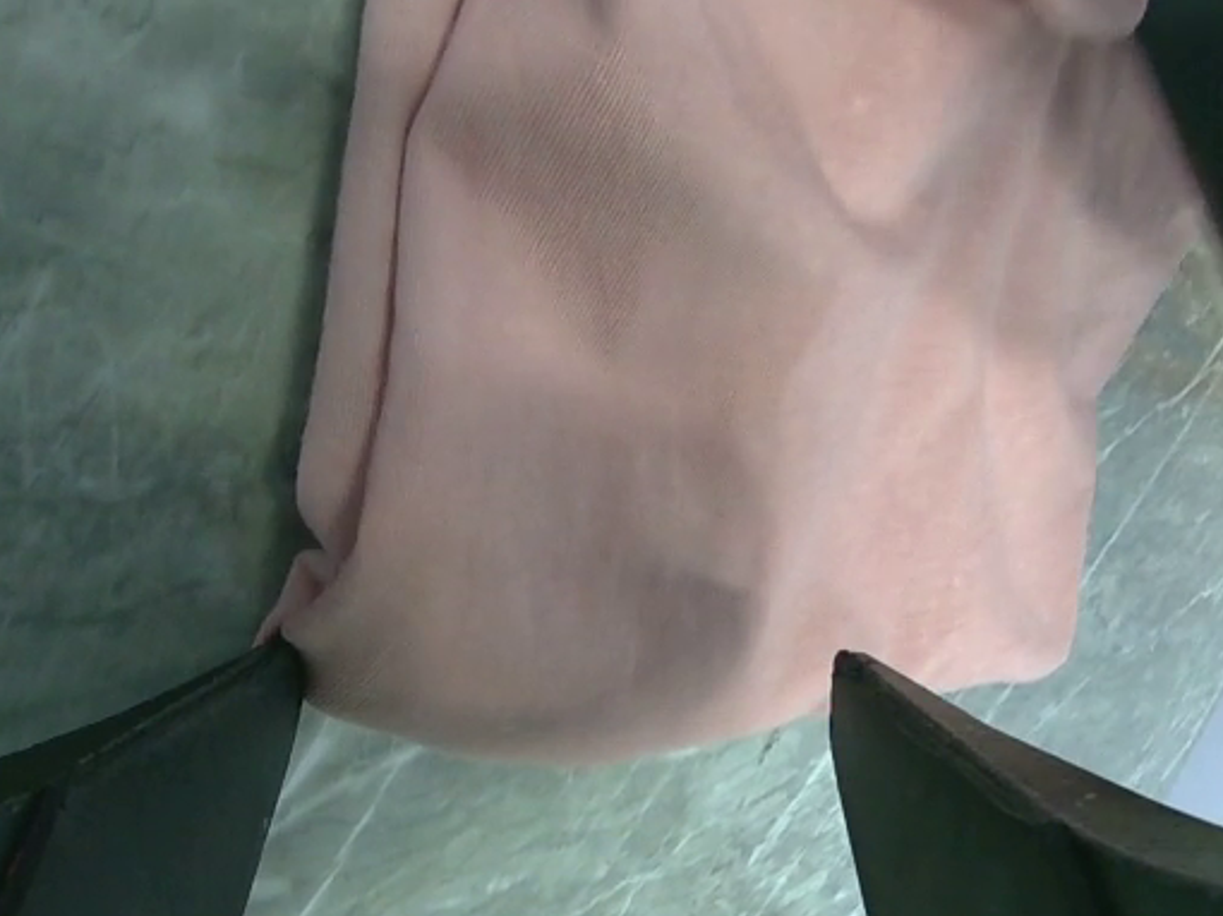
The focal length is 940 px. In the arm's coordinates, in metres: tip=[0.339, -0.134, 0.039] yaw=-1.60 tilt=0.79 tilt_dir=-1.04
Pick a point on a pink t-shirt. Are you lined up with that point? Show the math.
Pink t-shirt: pixel (718, 406)
Spot straight below the gripper: (530, 648)
Gap right in the picture ≈ 0.040 m
Gap up in the picture ≈ 0.033 m
Picture right, in the arm's axes = (cos(yaw), sin(yaw)) = (cos(-1.60), sin(-1.60)) = (-0.029, -1.000)
Picture up, in the arm's axes = (-sin(yaw), cos(yaw)) = (1.000, -0.029)
Move = gap right × picture right + gap up × picture up = 0.040 × (-0.029, -1.000) + 0.033 × (1.000, -0.029) = (0.032, -0.041) m
Target = tip + move = (0.339, -0.134) + (0.032, -0.041) = (0.371, -0.175) m
Distance to move = √(0.032² + (-0.041)²) = 0.052 m
Lined up (within 0.02 m)? 0.052 ≥ 0.02, so no
